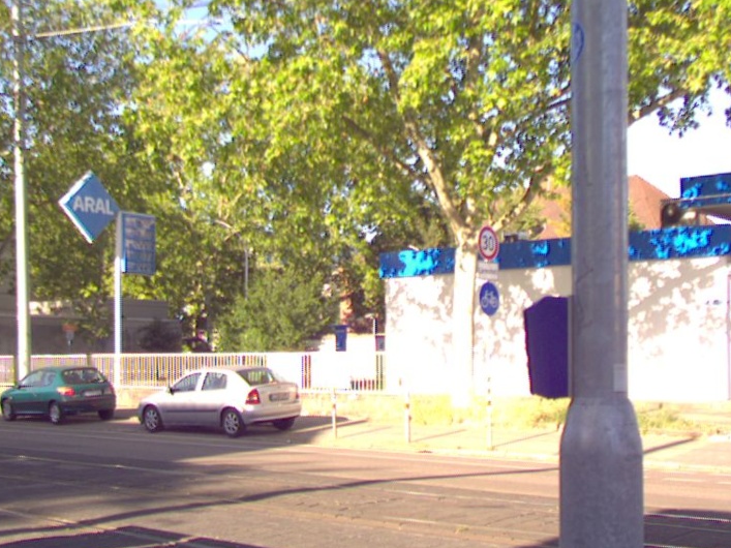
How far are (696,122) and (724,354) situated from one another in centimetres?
529

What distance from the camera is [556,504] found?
954 cm

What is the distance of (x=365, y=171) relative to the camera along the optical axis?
2518 centimetres

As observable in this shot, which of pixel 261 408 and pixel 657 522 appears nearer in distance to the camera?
pixel 657 522

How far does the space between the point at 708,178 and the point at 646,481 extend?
12200mm

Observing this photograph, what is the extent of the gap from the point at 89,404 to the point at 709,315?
586 inches

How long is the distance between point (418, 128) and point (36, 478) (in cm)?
1293

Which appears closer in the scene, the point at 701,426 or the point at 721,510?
the point at 721,510

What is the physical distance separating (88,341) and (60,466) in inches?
1661

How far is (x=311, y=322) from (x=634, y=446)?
17364 mm

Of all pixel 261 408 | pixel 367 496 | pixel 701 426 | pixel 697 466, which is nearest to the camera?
pixel 367 496

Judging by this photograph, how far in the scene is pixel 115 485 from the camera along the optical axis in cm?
1105

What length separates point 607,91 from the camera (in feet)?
6.40

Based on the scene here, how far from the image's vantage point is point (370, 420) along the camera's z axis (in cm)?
2242

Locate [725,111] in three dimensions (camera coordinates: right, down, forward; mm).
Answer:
(7215, -3159, 21302)

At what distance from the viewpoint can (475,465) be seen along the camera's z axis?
14958 millimetres

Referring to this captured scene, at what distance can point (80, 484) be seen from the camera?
1130 centimetres

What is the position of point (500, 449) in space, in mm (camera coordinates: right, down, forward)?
(2295, 2917, 17527)

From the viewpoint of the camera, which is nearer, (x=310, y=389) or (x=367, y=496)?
(x=367, y=496)

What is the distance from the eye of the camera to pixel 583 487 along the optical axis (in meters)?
11.2

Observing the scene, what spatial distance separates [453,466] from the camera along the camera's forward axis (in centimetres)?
1447

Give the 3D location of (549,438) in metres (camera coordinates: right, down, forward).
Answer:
(3.33, 2.92, 18.72)

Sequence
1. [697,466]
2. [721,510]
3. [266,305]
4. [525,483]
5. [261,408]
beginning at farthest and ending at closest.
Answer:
[266,305]
[261,408]
[697,466]
[525,483]
[721,510]
